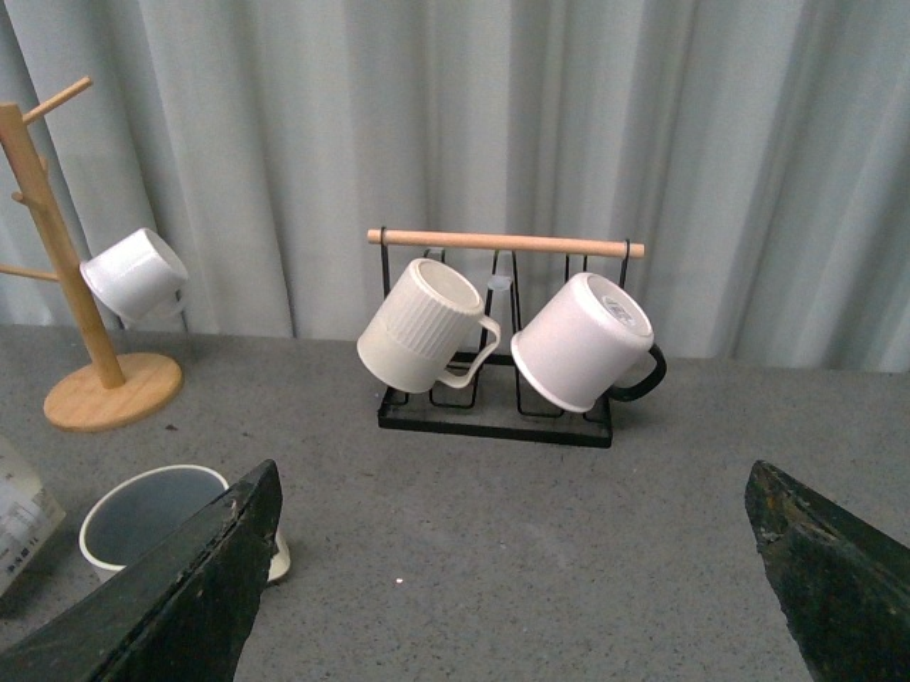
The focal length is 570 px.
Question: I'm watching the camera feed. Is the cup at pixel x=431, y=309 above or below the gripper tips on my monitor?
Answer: In the shot, the cup at pixel x=431, y=309 is above the gripper tips.

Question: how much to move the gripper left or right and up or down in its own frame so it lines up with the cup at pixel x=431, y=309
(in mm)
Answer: It's 29 millimeters to the left and 137 millimeters down in the gripper's frame.

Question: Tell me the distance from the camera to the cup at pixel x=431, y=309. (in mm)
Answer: Approximately 468 millimeters.

